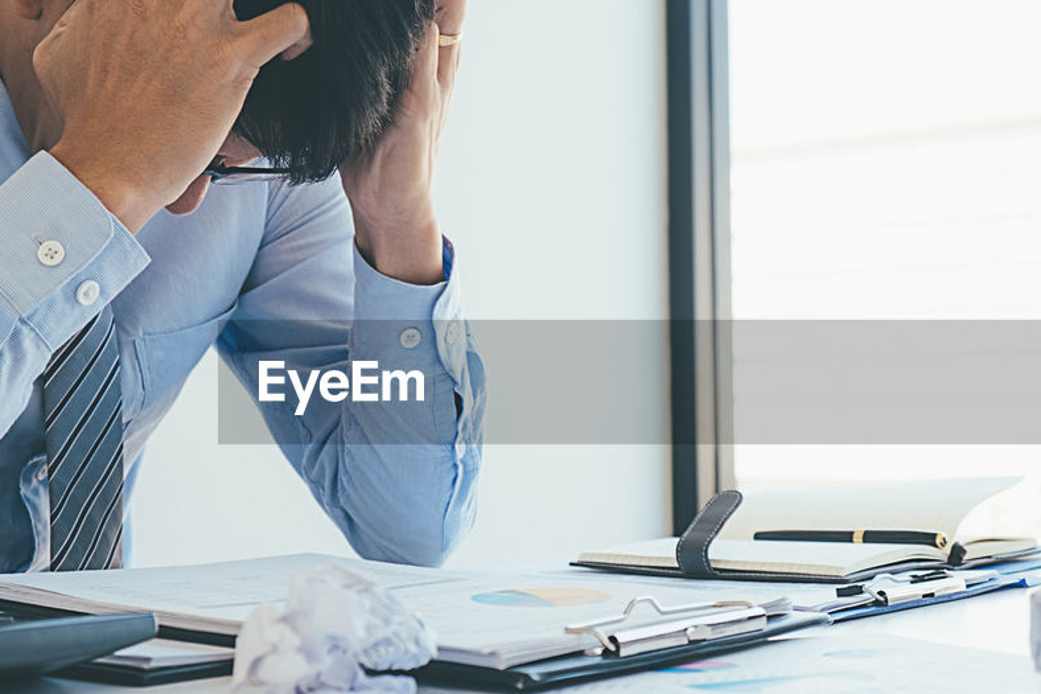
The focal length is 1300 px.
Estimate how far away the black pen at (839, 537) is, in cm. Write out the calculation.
Edge pixels: (754, 532), (949, 541)
Actual size across the view ≈ 16.1 cm
Apparent size = √((949 - 754)² + (541 - 532)²) = 195 px
Depth = focal length × actual size / apparent size = 1300 × 16.1 / 195 = 107.3 cm
